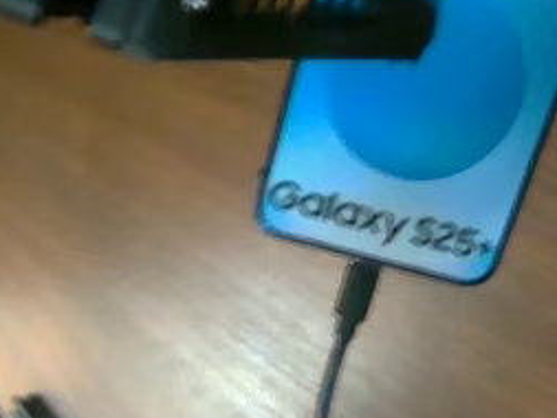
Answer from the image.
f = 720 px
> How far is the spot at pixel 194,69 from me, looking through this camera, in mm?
Depth: 466 mm.
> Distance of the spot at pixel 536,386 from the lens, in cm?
I'd estimate 29.0 cm.
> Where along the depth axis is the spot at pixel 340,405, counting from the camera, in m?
Estimated at 0.366 m.
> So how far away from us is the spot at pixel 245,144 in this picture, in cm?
Its depth is about 42.6 cm.
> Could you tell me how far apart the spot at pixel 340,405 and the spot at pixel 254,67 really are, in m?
Around 0.197 m, point to point.
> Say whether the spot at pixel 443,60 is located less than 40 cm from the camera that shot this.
yes
